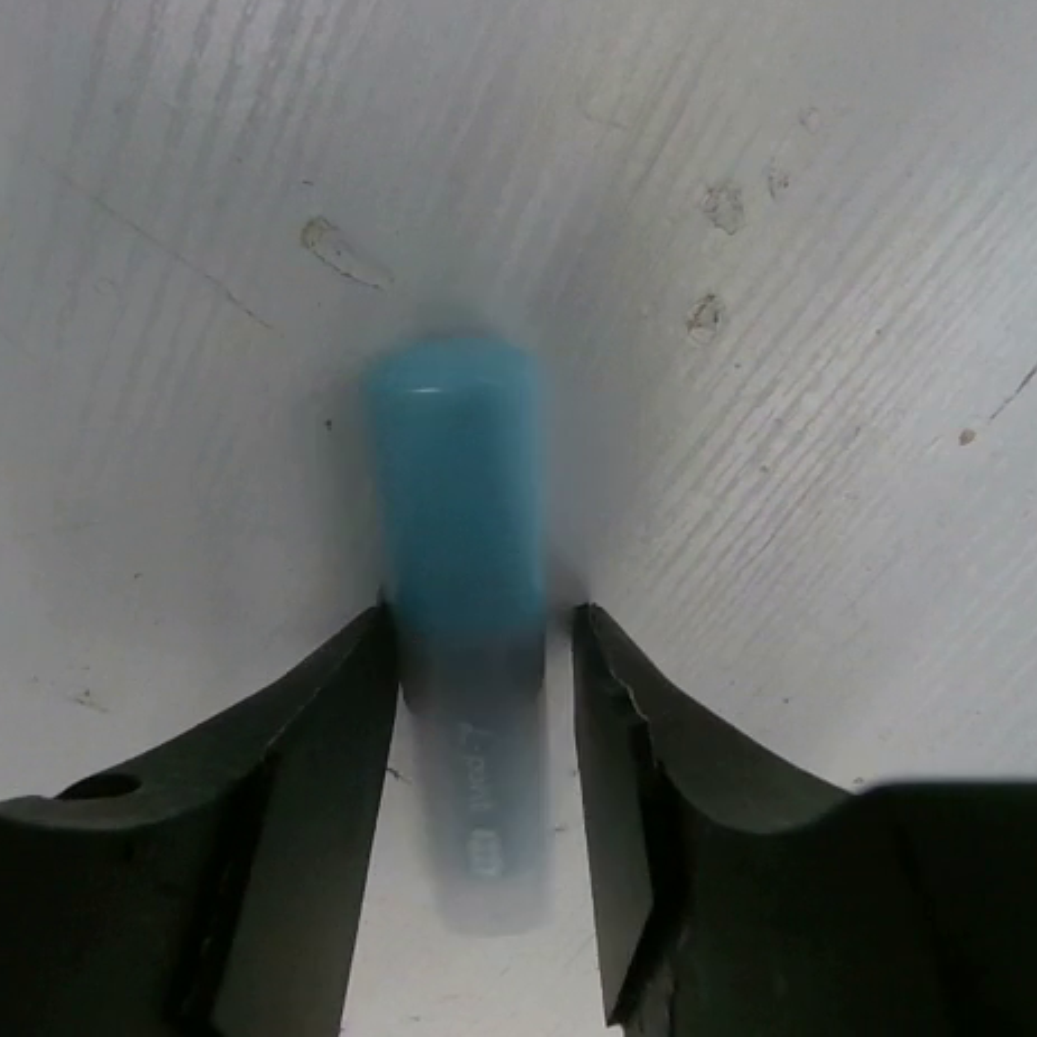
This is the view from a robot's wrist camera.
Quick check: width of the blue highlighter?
2.3cm.
